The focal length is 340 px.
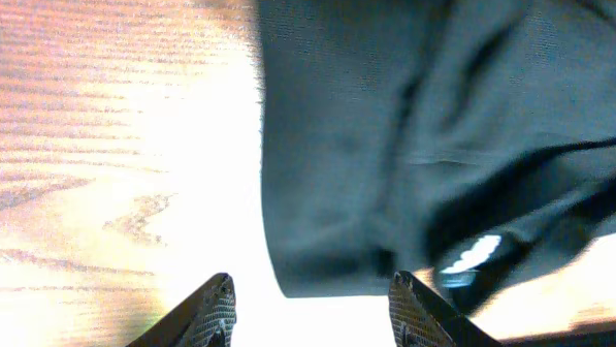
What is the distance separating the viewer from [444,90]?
176mm

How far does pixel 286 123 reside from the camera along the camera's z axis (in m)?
0.177

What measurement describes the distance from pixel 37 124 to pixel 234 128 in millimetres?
92

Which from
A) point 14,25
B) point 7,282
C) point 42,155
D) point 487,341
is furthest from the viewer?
point 7,282

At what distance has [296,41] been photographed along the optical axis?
0.515 ft

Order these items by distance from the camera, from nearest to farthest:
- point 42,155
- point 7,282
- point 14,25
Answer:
1. point 14,25
2. point 42,155
3. point 7,282

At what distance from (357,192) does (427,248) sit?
7.9 centimetres

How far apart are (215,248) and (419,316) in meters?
0.165

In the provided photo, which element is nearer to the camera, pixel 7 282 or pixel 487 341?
pixel 487 341

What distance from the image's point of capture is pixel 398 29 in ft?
0.522

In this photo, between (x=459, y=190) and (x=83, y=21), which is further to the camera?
(x=459, y=190)

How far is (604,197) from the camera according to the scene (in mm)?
233

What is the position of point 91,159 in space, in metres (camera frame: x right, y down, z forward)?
(-0.111, -0.007, 0.173)

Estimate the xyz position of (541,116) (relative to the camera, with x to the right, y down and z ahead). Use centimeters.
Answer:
(13.7, -3.4, 19.3)

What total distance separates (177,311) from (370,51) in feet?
0.462

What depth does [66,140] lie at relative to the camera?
16.6 cm

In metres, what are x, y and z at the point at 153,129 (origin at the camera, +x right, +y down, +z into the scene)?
(-0.078, -0.022, 0.169)

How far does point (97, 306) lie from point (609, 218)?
369 mm

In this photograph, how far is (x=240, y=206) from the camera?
200mm

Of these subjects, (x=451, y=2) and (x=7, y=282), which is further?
(x=7, y=282)

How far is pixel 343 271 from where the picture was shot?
23.6 cm

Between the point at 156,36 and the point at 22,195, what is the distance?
0.114 m

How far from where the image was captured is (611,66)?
17.9cm
